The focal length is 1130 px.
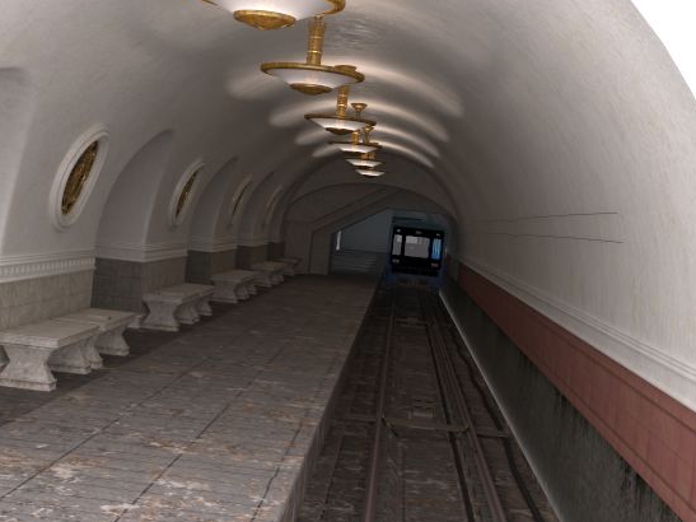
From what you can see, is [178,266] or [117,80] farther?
[178,266]

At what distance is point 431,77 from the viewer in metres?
14.1

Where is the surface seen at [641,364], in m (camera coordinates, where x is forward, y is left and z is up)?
(8.41, -2.16, -0.76)

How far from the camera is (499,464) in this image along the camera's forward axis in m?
14.6

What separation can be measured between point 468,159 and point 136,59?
32.7 ft

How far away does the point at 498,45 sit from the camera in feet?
31.7

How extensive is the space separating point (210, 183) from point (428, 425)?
797 cm

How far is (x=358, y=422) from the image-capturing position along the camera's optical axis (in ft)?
54.3

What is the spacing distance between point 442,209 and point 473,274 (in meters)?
9.46

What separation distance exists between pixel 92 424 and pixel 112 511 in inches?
101

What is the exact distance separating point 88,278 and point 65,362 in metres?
1.98

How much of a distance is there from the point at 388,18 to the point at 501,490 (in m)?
5.57

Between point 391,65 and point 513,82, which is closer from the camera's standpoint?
point 513,82

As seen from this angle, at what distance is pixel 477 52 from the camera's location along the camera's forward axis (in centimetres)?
1067

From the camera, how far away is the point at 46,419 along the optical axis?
366 inches

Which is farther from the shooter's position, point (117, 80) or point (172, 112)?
point (172, 112)

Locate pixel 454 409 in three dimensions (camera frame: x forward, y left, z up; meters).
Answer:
(18.50, -1.73, -2.41)

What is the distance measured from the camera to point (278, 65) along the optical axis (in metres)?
10.4

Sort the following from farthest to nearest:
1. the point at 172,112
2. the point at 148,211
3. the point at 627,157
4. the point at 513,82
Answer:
the point at 148,211
the point at 172,112
the point at 513,82
the point at 627,157

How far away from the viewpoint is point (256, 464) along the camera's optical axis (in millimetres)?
8531

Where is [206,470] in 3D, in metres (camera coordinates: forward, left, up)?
(8.15, 1.02, -1.51)

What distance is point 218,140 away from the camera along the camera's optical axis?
18.2m

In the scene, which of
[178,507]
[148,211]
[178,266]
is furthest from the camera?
[178,266]
